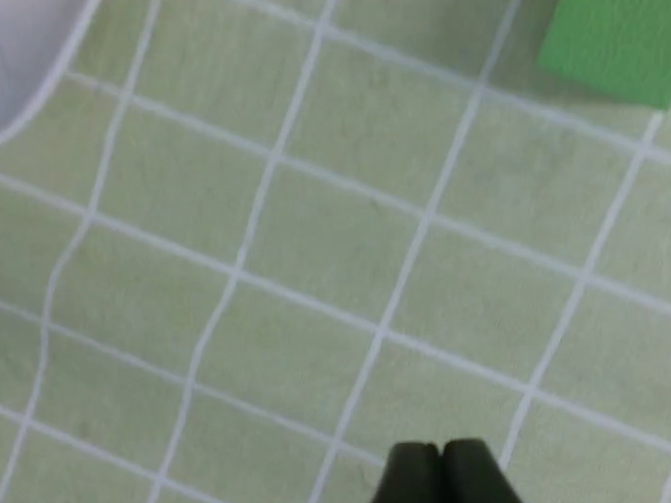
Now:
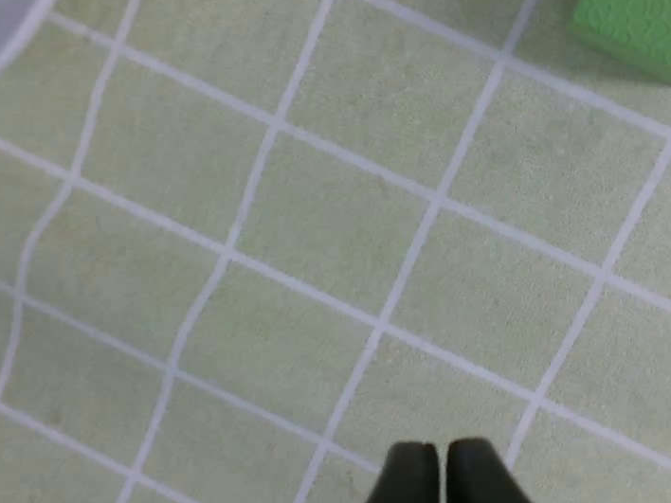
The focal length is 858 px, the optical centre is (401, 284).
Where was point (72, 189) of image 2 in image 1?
[90, 225]
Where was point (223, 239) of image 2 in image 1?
[231, 261]
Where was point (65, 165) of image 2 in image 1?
[83, 203]
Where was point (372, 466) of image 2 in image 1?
[379, 462]
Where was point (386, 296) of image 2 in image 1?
[385, 305]
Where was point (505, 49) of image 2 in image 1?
[481, 80]
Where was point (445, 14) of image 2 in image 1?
[425, 46]
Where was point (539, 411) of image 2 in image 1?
[534, 401]
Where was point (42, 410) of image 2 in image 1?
[75, 427]
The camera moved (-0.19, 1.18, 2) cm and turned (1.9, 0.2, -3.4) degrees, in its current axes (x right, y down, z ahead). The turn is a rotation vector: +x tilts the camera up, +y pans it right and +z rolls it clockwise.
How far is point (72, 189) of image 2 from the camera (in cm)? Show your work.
Same point in image 1: (90, 225)
Lens distortion: small
Corrected for the turn = (90, 225) rotated by (-1.9, -0.2, 3.4) degrees = (90, 235)
Disparity in y = 235 − 189 = 46 px
Pixels from centre = 235 − 284 = -49 px
Depth = (focal length × move down − pixels from centre × move ahead) / disparity = (858 × 1.18 − (-49) × 2) / 46 = (1012.44 − (-98)) / 46 = 1110.44 / 46 = 24.1 cm
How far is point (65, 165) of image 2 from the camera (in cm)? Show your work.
Same point in image 1: (83, 203)
Lens distortion: small
Corrected for the turn = (83, 203) rotated by (-1.9, -0.2, 3.4) degrees = (85, 213)
Disparity in y = 213 − 165 = 48 px
Pixels from centre = 213 − 284 = -71 px
Depth = (focal length × move down − pixels from centre × move ahead) / disparity = (858 × 1.18 − (-71) × 2) / 48 = (1012.44 − (-142)) / 48 = 1154.44 / 48 = 24.1 cm
